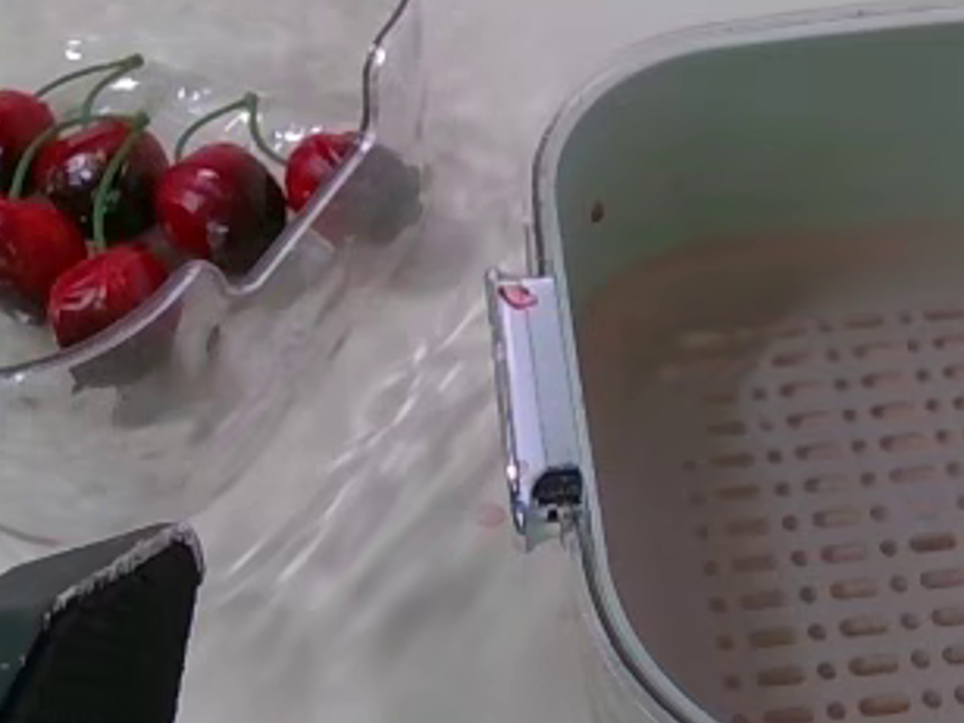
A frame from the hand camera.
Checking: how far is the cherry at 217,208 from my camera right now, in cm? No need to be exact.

I'd say 29 cm.

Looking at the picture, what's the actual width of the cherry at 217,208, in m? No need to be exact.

Somewhere near 0.03 m.

